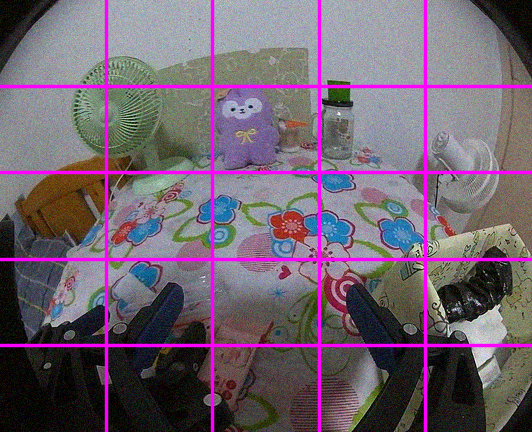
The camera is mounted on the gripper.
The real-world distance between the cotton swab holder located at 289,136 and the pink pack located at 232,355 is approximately 47 centimetres.
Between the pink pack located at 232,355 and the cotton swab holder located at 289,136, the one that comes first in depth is the pink pack.
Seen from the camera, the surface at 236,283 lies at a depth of 22 centimetres.
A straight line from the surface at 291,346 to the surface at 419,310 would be 12 centimetres long.
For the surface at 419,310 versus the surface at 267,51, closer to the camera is the surface at 419,310.
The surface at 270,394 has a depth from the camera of 13 centimetres.
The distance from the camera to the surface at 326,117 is 39 centimetres.
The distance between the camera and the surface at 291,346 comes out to 16 centimetres.
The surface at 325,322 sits 18 centimetres from the camera.
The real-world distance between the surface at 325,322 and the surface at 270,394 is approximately 9 centimetres.
